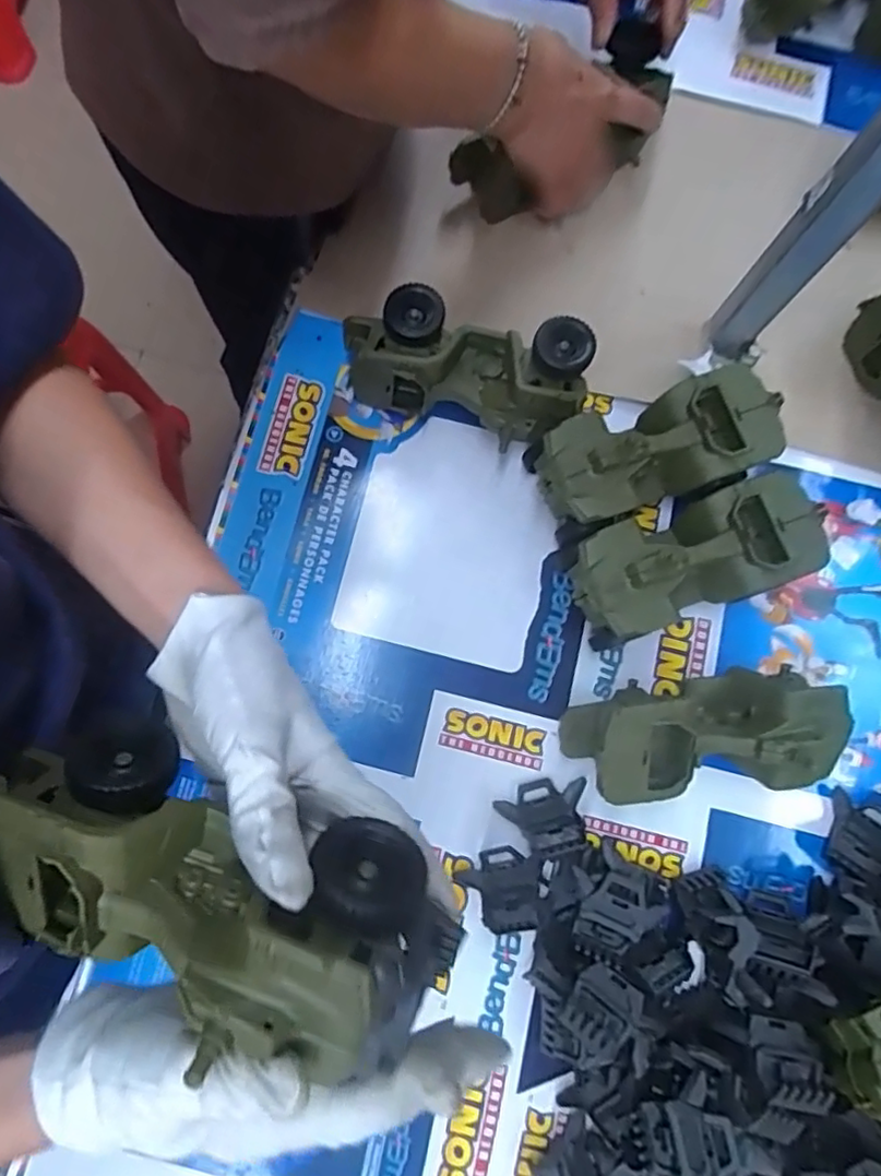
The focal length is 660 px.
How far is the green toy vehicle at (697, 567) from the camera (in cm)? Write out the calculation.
Edges: (573, 599), (820, 511)
Physical span ≈ 19.6 cm
Span in the image = √((820 - 573)² + (599 - 511)²) = 262 px
Depth = focal length × physical span / span in the image = 660 × 19.6 / 262 = 49.4 cm
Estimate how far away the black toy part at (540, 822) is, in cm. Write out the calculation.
Edges: (493, 808), (577, 809)
Physical span ≈ 6.1 cm
Span in the image = √((577 - 493)² + (809 - 808)²) = 84 px
Depth = focal length × physical span / span in the image = 660 × 6.1 / 84 = 47.9 cm
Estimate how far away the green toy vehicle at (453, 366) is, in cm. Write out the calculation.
Edges: (342, 336), (587, 390)
Physical span ≈ 19.7 cm
Span in the image = √((587 - 342)² + (390 - 336)²) = 251 px
Depth = focal length × physical span / span in the image = 660 × 19.7 / 251 = 51.8 cm
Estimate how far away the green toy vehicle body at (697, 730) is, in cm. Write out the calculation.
Edges: (560, 747), (852, 721)
Physical span ≈ 20.9 cm
Span in the image = √((852 - 560)² + (747 - 721)²) = 293 px
Depth = focal length × physical span / span in the image = 660 × 20.9 / 293 = 47.1 cm
